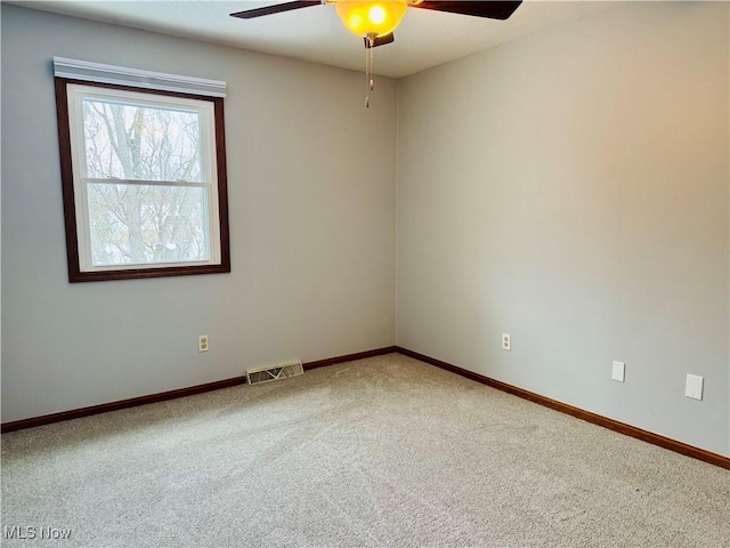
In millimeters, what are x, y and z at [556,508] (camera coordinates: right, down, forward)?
(820, 1006, 2006)

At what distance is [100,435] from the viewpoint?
2701mm

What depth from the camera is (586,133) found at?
9.16 ft

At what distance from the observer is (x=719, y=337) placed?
7.65ft

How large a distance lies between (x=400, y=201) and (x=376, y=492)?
8.77ft

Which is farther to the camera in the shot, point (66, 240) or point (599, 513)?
point (66, 240)

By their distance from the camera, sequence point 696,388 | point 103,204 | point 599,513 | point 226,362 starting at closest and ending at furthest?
point 599,513, point 696,388, point 103,204, point 226,362

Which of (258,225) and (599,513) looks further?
(258,225)

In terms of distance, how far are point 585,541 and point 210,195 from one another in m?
2.92

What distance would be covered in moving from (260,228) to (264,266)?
289 mm

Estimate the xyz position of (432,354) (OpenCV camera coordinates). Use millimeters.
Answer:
(585, 693, 4027)

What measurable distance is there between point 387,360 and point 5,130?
3.11m

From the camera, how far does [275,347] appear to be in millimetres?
3709

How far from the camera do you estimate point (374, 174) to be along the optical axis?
4.10 metres

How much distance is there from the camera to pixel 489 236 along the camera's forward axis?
3445 mm

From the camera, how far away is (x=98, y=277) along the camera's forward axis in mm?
2947

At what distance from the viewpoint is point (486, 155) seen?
11.2 ft

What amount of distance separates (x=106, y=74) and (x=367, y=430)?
267cm

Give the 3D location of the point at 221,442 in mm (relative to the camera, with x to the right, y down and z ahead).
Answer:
(-803, 944, 2623)

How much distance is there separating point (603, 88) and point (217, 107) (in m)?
2.48

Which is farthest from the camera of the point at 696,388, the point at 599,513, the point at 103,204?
the point at 103,204

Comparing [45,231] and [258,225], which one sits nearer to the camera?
[45,231]

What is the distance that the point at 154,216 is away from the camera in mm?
3143
